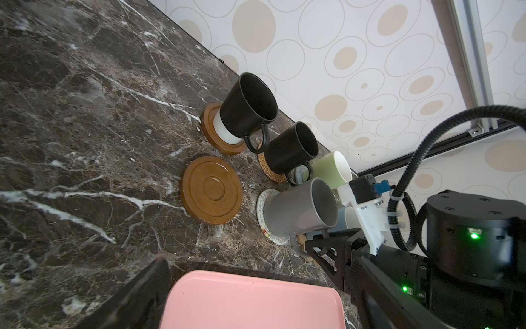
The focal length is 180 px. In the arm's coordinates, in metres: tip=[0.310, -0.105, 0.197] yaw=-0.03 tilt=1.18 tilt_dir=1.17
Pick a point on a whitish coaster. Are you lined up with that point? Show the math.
Whitish coaster: pixel (261, 209)
Going straight down, the gripper lands at: (150, 283)
Offset right in the picture ~ 0.162 m
Offset up in the picture ~ 0.120 m
Picture right, in the arm's axes = (cos(yaw), sin(yaw)) = (cos(-0.03), sin(-0.03)) = (1.000, -0.030)
Picture up, in the arm's axes = (-sin(yaw), cos(yaw)) = (0.030, 1.000)
Move = offset right * picture right + offset up * picture up = 0.162 * (1.000, -0.030) + 0.120 * (0.030, 1.000) = (0.166, 0.115) m
Target = tip + move = (0.310, -0.105) + (0.166, 0.115) = (0.476, 0.010) m
Length of the move = sqrt(0.166**2 + 0.115**2) = 0.202 m
Lined up (within 0.02 m)? 0.202 >= 0.02, so no
